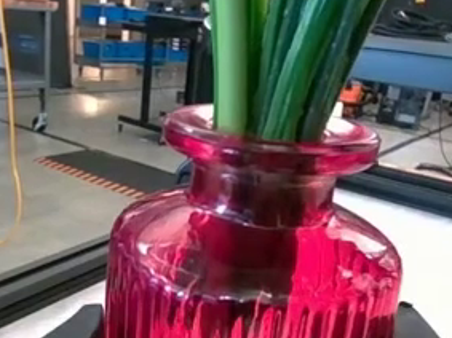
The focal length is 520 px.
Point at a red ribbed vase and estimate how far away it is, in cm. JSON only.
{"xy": [245, 330], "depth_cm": 8.3}
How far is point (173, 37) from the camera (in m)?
3.832
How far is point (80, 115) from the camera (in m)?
4.647
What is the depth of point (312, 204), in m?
0.088
